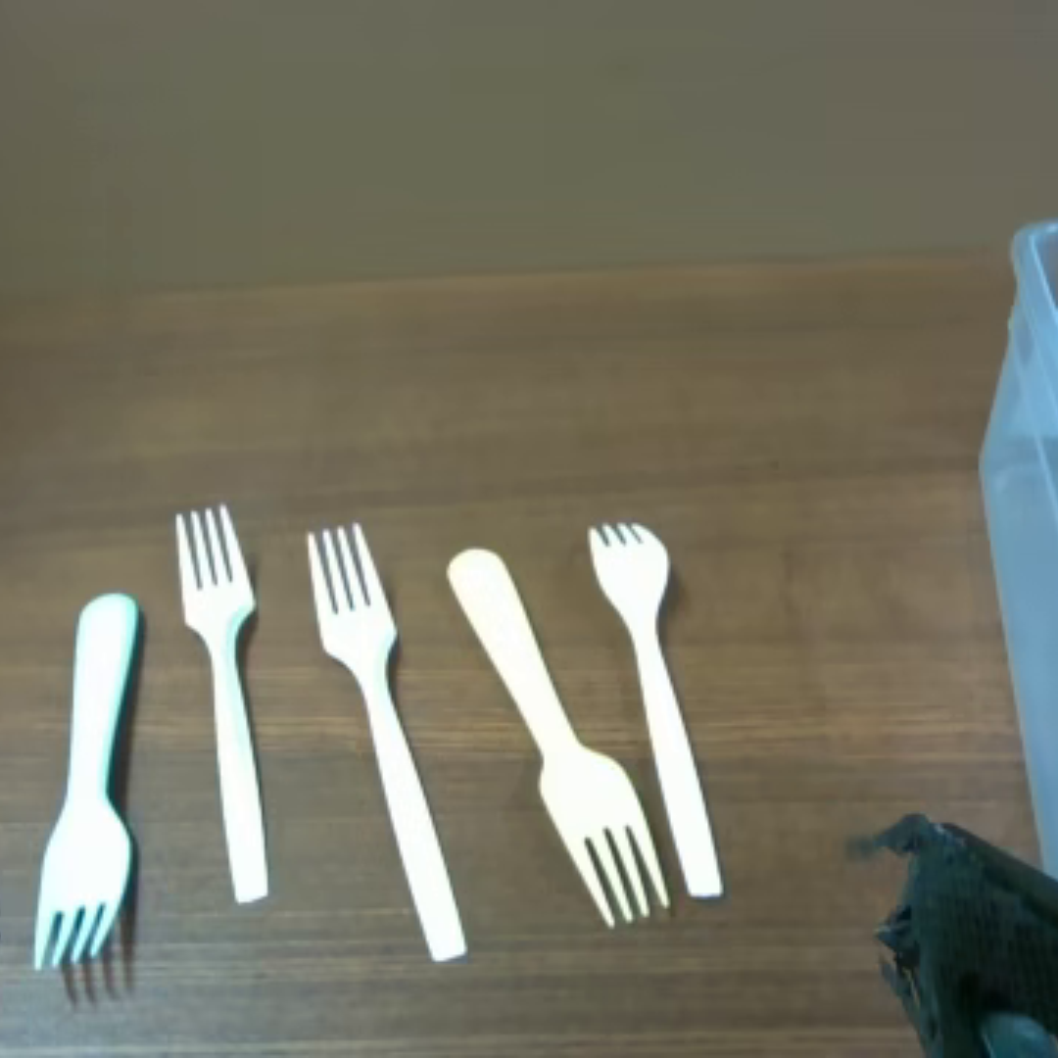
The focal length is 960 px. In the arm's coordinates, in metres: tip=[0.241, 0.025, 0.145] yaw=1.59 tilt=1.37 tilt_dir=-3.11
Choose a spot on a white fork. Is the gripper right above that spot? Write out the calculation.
White fork: at (218, 589)
Going straight down, the gripper lands: below the image
Offset right in the image ≈ -0.105 m
Offset up in the image ≈ 0.231 m
Image right, in the arm's axes = (cos(yaw), sin(yaw)) = (cos(1.59), sin(1.59)) = (-0.019, 1.000)
Image up, in the arm's axes = (-sin(yaw), cos(yaw)) = (-1.000, -0.019)
Move = offset right · image right + offset up · image up = -0.105 · (-0.019, 1.000) + 0.231 · (-1.000, -0.019) = (-0.229, -0.109) m
Goal = tip + move = (0.241, 0.025) + (-0.229, -0.109) = (0.012, -0.084) m
Distance to move = √((-0.229)² + (-0.109)²) = 0.254 m
Lined up (within 0.02 m)? 0.254 ≥ 0.02, so no
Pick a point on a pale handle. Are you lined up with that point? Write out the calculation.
Pale handle: at (480, 574)
Going straight down, the gripper lands: below the image
Offset right in the image ≈ -0.001 m
Offset up in the image ≈ 0.229 m
Image right, in the arm's axes = (cos(yaw), sin(yaw)) = (cos(1.59), sin(1.59)) = (-0.019, 1.000)
Image up, in the arm's axes = (-sin(yaw), cos(yaw)) = (-1.000, -0.019)
Move = offset right · image right + offset up · image up = -0.001 · (-0.019, 1.000) + 0.229 · (-1.000, -0.019) = (-0.229, -0.005) m
Goal = tip + move = (0.241, 0.025) + (-0.229, -0.005) = (0.012, 0.020) m
Distance to move = √((-0.229)² + (-0.005)²) = 0.229 m
Lined up (within 0.02 m)? 0.229 ≥ 0.02, so no
